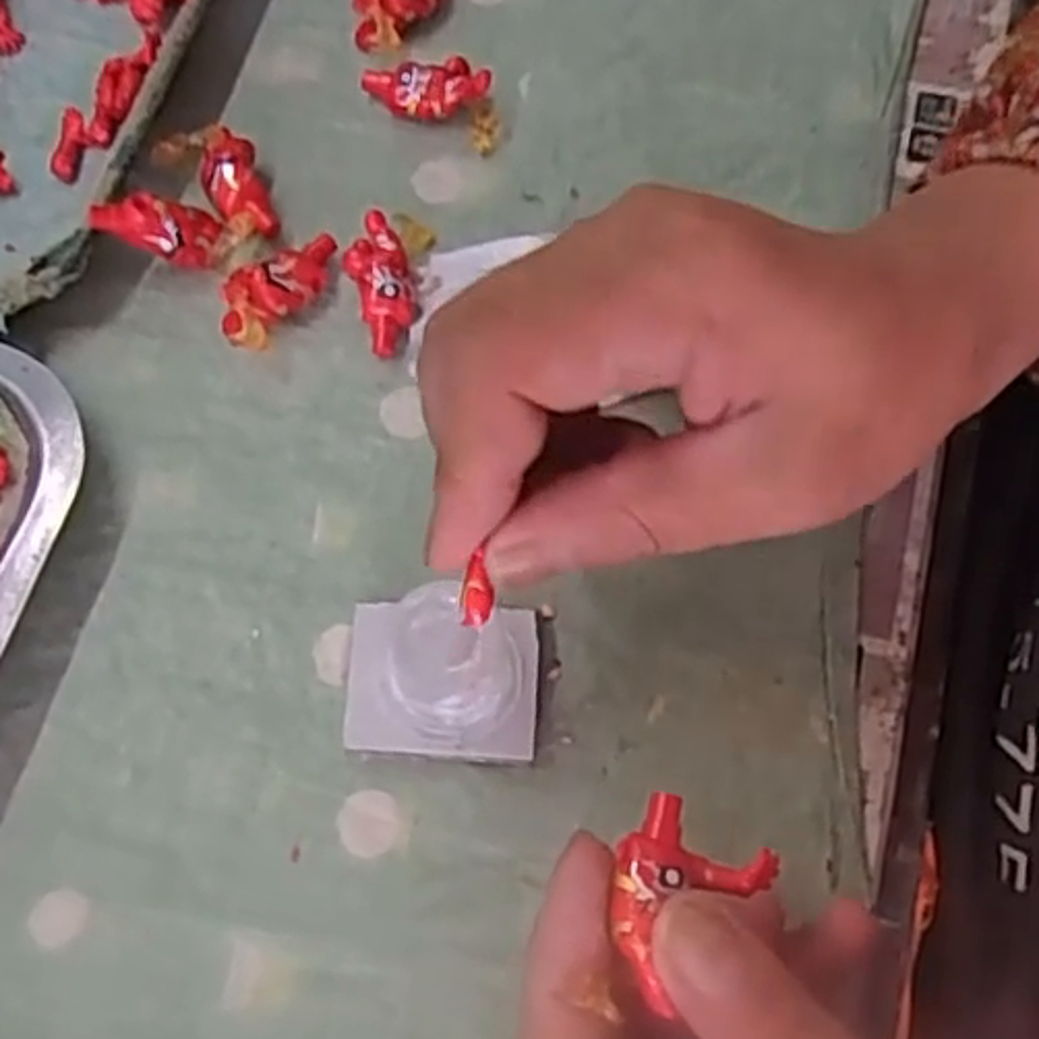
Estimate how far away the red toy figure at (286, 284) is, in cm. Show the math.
Edges: (221, 330), (334, 240)
True size ≈ 4.4 cm
Apparent size = √((334 − 221)² + (330 − 240)²) = 144 px
Focal length ≈ 1170 px
Depth = focal length × true size / apparent size = 1170 × 4.4 / 144 = 35.8 cm
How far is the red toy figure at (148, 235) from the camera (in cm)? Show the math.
Edges: (90, 209), (224, 247)
True size ≈ 4.2 cm
Apparent size = √((224 − 90)² + (247 − 209)²) = 139 px
Depth = focal length × true size / apparent size = 1170 × 4.2 / 139 = 35.4 cm
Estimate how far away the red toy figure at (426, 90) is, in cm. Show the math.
Edges: (363, 91), (492, 77)
True size ≈ 4.2 cm
Apparent size = √((492 − 363)² + (91 − 77)²) = 130 px
Depth = focal length × true size / apparent size = 1170 × 4.2 / 130 = 37.8 cm
